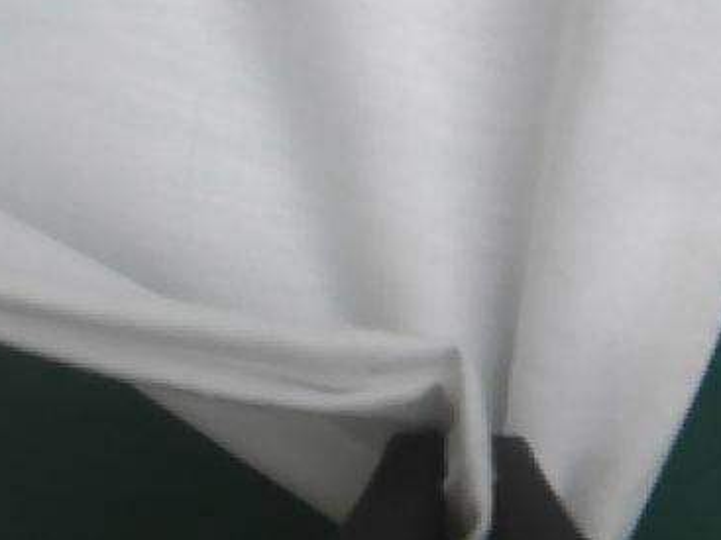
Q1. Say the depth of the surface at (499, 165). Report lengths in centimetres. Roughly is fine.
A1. I'd say 14 centimetres.

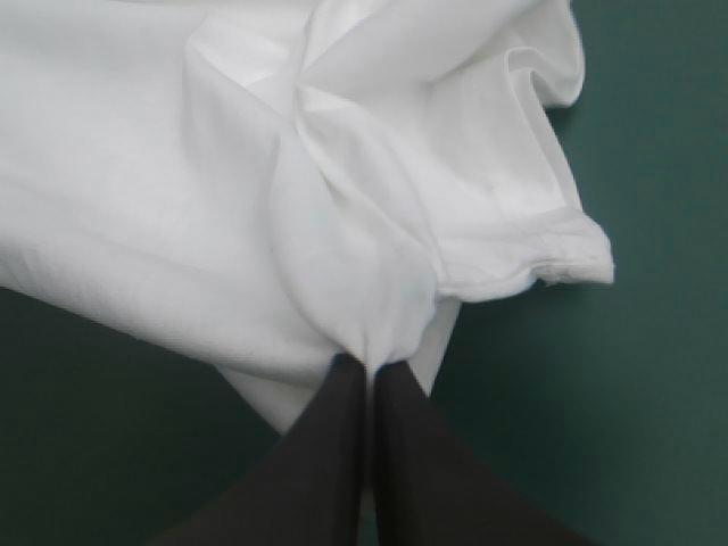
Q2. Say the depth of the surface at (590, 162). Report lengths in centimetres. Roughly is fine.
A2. I'd say 21 centimetres.

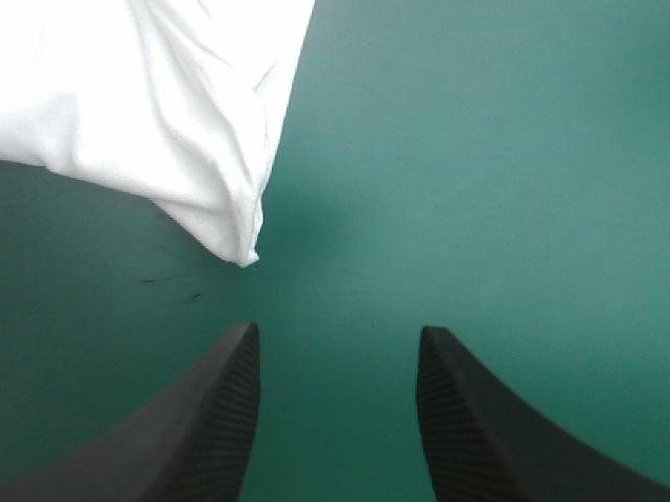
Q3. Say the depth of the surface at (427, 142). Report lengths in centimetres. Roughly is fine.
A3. I'd say 22 centimetres.

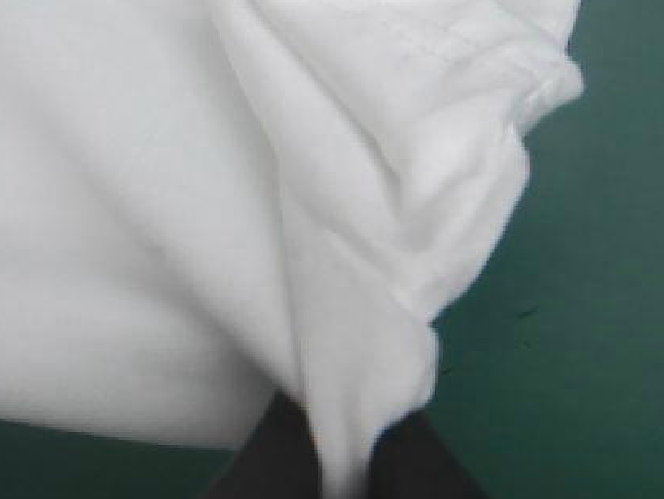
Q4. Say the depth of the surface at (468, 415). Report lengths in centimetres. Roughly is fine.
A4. I'd say 26 centimetres.

